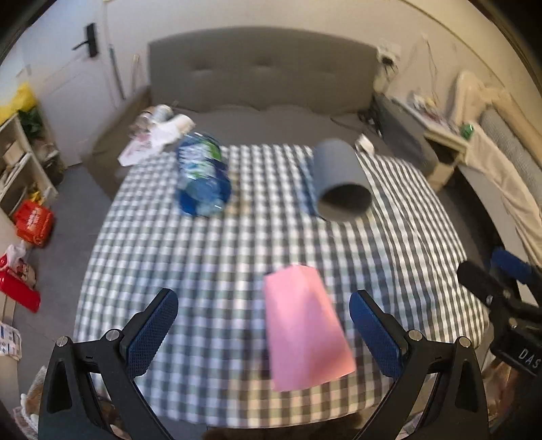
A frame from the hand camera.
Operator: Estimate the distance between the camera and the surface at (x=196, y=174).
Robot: 207 mm
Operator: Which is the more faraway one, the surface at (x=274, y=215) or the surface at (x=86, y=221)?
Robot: the surface at (x=86, y=221)
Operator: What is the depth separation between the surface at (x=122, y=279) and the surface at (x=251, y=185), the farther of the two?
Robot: 91 mm
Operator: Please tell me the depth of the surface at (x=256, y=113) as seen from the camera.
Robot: 868 mm
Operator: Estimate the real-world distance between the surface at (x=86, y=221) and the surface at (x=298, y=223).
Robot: 1218 mm
